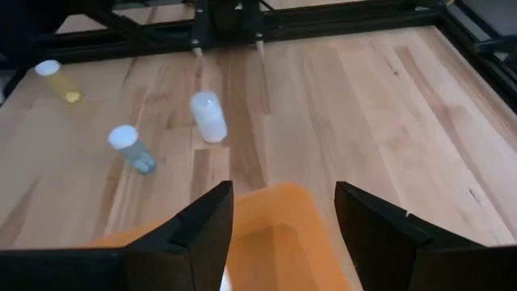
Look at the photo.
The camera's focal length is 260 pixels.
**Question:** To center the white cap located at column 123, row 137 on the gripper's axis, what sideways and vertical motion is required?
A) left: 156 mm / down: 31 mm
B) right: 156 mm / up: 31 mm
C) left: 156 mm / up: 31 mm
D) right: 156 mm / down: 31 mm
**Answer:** A

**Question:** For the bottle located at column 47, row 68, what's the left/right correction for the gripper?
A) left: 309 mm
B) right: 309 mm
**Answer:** A

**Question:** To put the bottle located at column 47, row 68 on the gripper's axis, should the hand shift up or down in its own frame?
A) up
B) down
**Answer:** A

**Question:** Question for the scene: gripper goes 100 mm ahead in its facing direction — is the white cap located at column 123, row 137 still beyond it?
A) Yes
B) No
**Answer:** A

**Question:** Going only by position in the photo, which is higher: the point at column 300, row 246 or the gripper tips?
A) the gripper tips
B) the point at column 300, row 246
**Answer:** A

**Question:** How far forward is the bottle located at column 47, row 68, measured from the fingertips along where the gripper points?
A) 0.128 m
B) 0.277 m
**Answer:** B

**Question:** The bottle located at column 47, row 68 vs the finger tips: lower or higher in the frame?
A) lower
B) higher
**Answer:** B

